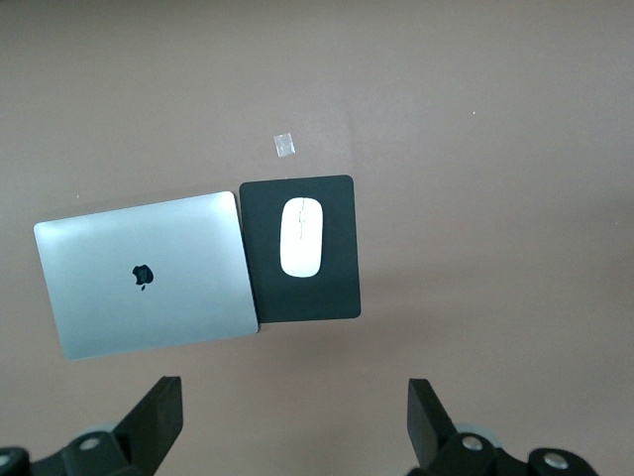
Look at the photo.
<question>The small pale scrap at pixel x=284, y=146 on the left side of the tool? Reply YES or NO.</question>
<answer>YES</answer>
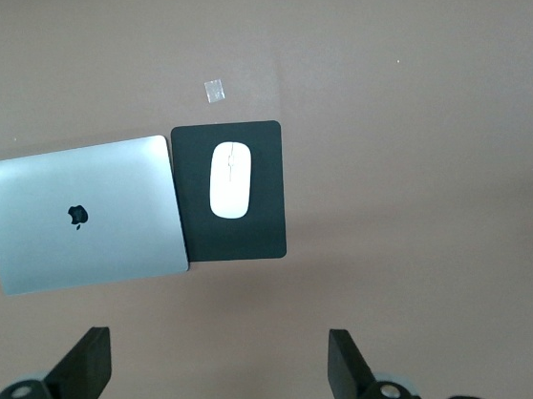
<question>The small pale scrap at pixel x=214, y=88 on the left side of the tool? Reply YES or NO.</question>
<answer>YES</answer>
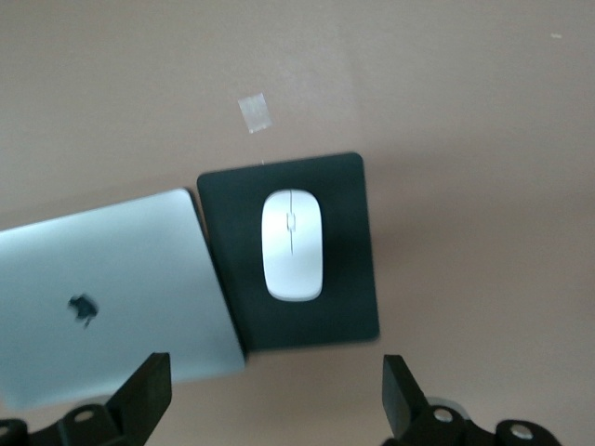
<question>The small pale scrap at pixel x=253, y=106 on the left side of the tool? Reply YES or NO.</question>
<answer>YES</answer>
